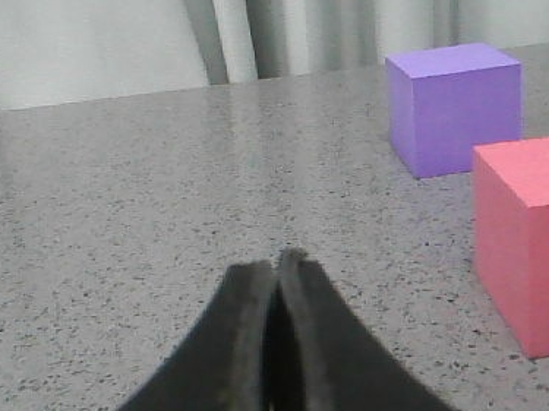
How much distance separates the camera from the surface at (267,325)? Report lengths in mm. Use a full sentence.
Looking through the camera, the surface at (267,325) is about 103 mm away.
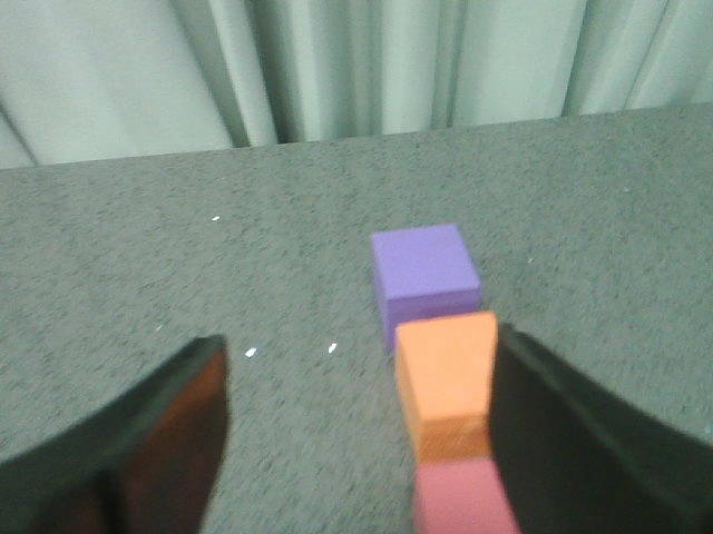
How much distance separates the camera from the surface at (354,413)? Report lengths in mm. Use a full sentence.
Looking through the camera, the surface at (354,413) is about 349 mm away.
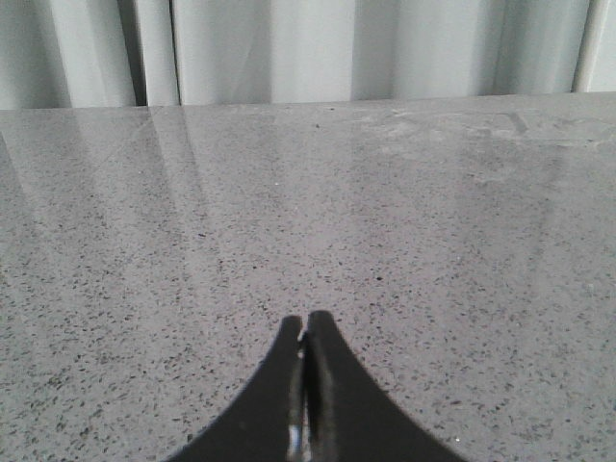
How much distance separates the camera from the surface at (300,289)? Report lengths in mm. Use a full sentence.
Looking through the camera, the surface at (300,289) is about 265 mm away.
